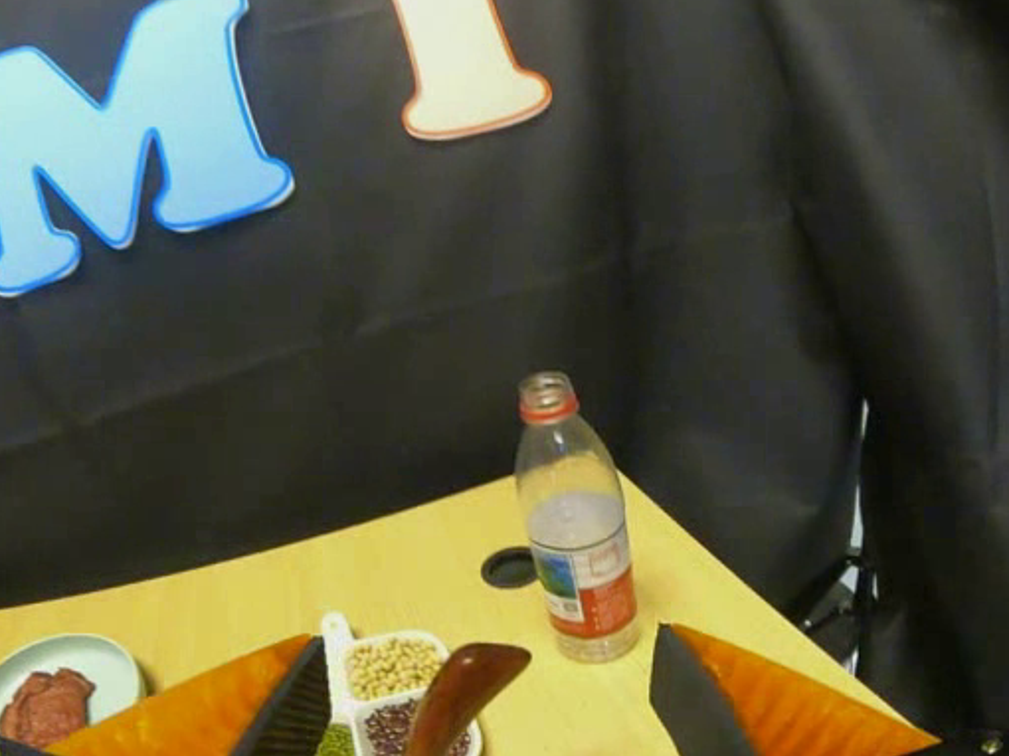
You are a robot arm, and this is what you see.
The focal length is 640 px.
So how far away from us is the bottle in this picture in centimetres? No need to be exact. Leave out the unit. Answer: 32
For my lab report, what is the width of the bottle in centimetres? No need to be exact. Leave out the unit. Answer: 5
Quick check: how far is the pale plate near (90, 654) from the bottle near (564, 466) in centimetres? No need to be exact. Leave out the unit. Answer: 45
